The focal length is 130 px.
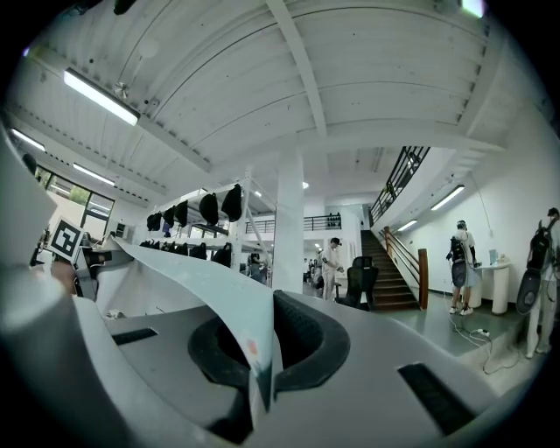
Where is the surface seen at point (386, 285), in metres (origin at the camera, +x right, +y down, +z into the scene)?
(2.662, 1.471, 2.565)

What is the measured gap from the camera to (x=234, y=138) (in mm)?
1584

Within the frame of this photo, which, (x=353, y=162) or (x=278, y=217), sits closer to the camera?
(x=278, y=217)

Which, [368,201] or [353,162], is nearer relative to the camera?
[353,162]

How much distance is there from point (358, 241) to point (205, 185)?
129.23 inches

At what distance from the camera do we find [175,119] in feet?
3.813

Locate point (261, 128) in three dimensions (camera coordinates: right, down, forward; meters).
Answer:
(-0.211, -1.227, 1.437)

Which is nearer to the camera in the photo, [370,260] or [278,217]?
[278,217]

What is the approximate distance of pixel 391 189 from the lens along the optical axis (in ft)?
11.565

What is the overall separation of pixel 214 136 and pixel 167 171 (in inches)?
59.47

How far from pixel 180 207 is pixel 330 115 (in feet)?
6.061

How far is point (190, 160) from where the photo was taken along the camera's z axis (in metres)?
1.675

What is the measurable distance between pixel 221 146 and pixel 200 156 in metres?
0.455

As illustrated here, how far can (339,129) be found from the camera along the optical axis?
1245 millimetres

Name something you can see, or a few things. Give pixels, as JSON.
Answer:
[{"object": "tablecloth", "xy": [197, 276]}]

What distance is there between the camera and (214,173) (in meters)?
1.961

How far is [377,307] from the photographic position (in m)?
2.136

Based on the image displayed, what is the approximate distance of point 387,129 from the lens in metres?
1.020
